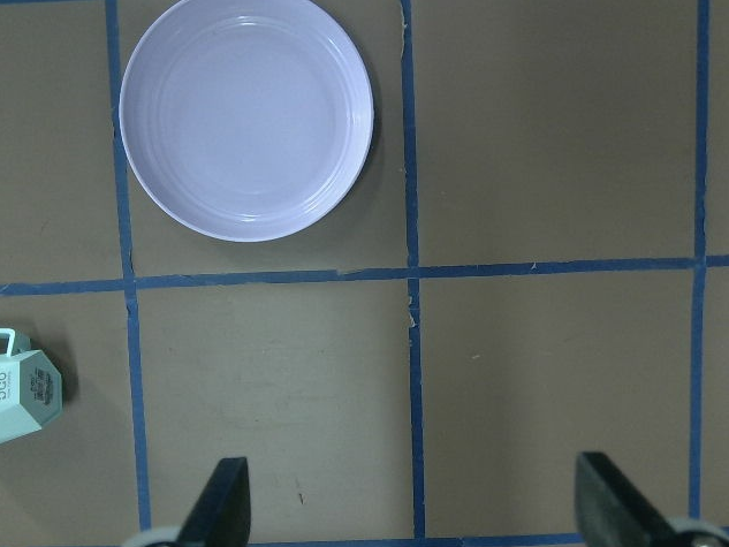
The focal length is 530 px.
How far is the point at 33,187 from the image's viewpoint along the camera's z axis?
0.457 metres

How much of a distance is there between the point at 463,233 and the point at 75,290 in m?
0.337

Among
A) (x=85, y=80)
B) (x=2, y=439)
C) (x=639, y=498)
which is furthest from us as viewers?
(x=85, y=80)

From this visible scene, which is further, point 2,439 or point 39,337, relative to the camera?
point 39,337

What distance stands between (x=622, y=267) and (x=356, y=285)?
22.6cm

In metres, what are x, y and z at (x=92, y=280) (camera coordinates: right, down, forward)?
(-0.234, 0.006, 0.461)

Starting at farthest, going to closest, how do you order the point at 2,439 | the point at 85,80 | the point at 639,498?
1. the point at 85,80
2. the point at 2,439
3. the point at 639,498

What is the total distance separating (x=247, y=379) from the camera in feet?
1.526

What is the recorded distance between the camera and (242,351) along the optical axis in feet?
1.520

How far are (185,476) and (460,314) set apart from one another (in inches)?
11.03

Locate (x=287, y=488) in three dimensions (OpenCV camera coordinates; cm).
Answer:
(-6.8, 19.0, 47.1)

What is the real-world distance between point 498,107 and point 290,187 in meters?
0.185

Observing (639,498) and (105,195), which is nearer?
(639,498)

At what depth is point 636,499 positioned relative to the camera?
119mm

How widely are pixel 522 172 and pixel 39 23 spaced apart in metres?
0.423

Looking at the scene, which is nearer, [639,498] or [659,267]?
[639,498]

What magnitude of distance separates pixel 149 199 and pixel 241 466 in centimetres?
36.7

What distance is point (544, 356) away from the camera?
0.459 m

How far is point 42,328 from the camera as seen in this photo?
1.525ft

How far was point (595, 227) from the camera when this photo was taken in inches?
17.73

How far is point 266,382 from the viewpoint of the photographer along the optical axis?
46.5cm

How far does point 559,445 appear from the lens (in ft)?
1.523

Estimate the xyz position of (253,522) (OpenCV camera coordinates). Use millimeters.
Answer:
(-98, 221, 474)
